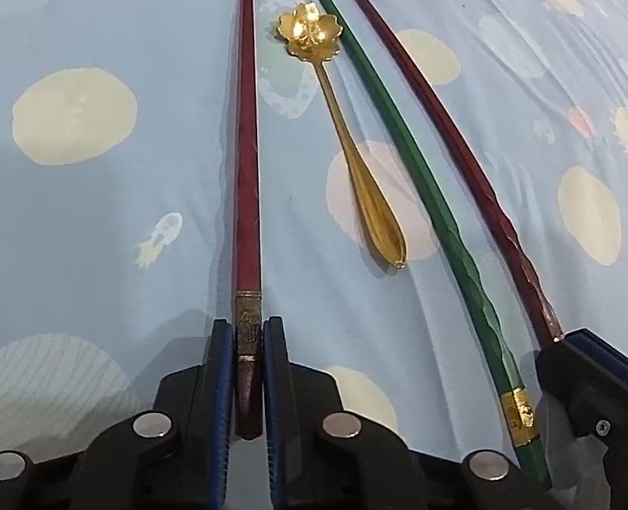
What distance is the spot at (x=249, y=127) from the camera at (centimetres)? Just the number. 16.2
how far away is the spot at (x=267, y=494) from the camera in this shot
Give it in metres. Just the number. 0.119
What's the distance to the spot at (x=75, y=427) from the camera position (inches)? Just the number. 4.4
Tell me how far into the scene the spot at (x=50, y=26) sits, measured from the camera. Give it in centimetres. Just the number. 16.1
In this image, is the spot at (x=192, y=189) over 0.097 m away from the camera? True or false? True
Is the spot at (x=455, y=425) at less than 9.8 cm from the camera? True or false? False
